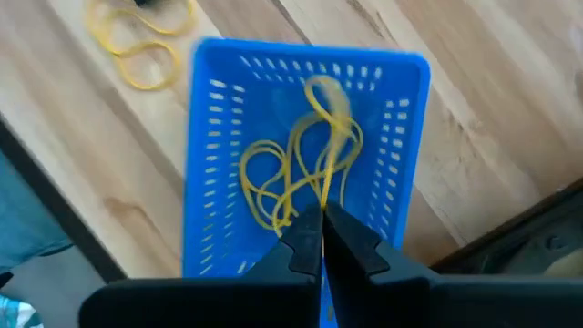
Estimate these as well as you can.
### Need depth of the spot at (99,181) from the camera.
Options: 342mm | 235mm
235mm

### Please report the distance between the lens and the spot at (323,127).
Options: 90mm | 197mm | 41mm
197mm

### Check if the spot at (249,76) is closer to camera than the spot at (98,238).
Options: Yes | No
Yes

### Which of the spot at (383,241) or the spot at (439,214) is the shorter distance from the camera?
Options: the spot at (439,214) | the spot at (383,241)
the spot at (383,241)

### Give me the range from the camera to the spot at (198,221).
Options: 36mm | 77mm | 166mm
166mm

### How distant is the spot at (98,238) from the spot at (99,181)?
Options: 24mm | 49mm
49mm

